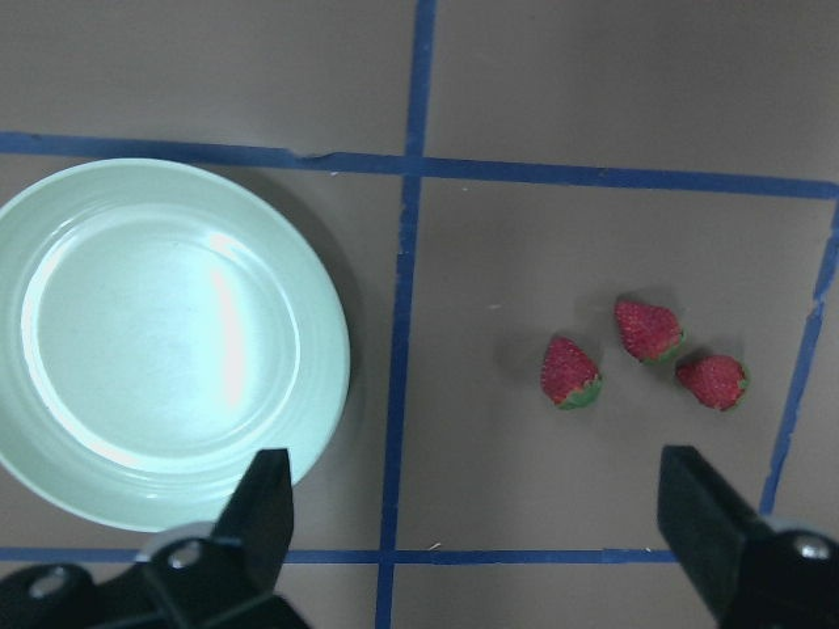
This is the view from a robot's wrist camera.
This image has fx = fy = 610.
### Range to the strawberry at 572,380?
Roughly 32.5 centimeters from the viewpoint.

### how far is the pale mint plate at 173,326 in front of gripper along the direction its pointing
Approx. 16.3 centimeters.

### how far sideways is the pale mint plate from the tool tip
That's 15.0 centimeters to the left.

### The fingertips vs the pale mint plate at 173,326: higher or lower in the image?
In the image, the fingertips appear lower than the pale mint plate at 173,326.

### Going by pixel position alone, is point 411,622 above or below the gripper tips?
Point 411,622 appears below the gripper tips in the photo.

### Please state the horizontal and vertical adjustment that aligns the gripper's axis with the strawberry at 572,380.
Go 6.0 centimeters to the right and 3.1 centimeters down.

